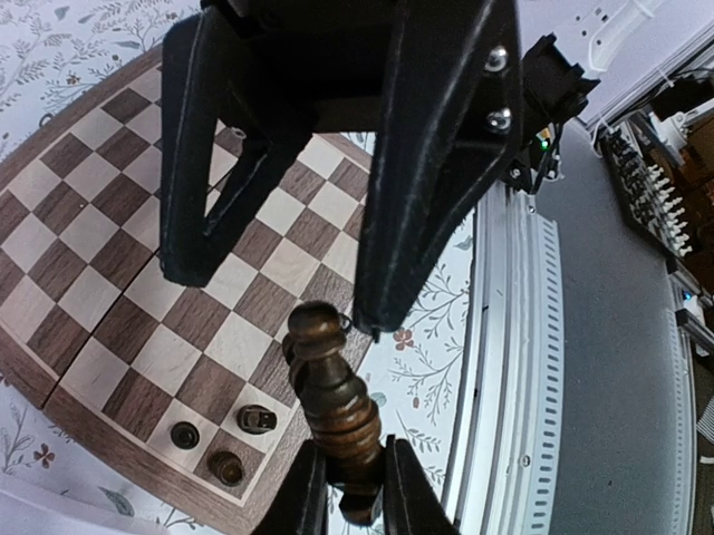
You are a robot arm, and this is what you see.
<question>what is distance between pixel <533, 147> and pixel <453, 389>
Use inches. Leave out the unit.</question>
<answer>13.1</answer>
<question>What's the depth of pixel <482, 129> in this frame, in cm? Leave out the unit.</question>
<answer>9.8</answer>
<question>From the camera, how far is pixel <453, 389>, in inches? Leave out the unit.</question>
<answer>11.0</answer>
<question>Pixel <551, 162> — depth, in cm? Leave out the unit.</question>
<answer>47.6</answer>
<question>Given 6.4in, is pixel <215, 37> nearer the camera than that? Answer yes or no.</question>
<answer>yes</answer>
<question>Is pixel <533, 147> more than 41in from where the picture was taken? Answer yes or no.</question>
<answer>no</answer>
